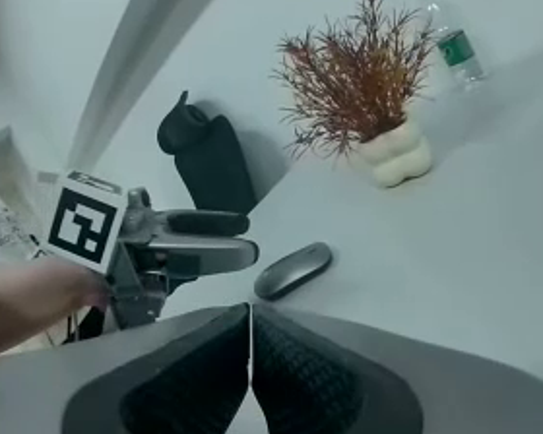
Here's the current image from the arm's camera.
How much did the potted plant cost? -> I can't tell the plant's price from the photo.
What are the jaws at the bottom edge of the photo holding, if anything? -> They don't appear to be holding anything.
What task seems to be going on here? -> Handling objects on a white table
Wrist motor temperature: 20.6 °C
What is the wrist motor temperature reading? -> The wrist motor temperature reads 20.6 °C.
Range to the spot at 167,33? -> 91.3 cm.
